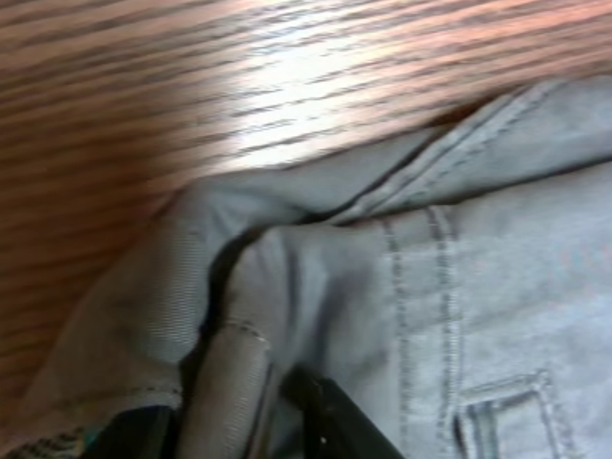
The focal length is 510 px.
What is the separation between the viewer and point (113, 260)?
0.10m

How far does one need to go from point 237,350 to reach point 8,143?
5.9cm

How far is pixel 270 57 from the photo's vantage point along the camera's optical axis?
10.0 centimetres

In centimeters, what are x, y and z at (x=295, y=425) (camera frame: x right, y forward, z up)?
(-0.3, 10.6, -4.0)

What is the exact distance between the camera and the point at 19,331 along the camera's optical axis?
0.323 feet

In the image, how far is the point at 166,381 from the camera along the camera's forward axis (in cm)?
8.6

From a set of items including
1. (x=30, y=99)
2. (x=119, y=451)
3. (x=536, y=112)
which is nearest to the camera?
(x=119, y=451)

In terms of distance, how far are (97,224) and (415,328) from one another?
6.9cm

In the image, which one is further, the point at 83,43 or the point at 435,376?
the point at 435,376

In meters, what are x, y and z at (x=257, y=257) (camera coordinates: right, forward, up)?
(-0.010, 0.102, -0.006)

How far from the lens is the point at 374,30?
0.344ft

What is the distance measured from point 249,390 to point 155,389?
0.058 ft

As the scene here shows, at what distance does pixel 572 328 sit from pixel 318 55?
0.278ft

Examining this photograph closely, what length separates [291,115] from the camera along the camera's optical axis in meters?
0.10

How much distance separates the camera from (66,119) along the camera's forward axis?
9.3cm

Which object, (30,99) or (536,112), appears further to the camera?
(536,112)

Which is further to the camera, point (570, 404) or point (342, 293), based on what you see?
point (570, 404)

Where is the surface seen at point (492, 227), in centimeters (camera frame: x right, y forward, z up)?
(3.9, 11.2, 0.0)

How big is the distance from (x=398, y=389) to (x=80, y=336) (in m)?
0.07

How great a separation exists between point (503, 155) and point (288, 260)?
52 mm

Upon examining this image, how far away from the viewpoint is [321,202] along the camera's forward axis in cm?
10.8

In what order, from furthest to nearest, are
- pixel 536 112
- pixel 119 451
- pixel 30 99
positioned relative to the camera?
pixel 536 112
pixel 30 99
pixel 119 451

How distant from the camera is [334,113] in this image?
0.11 m
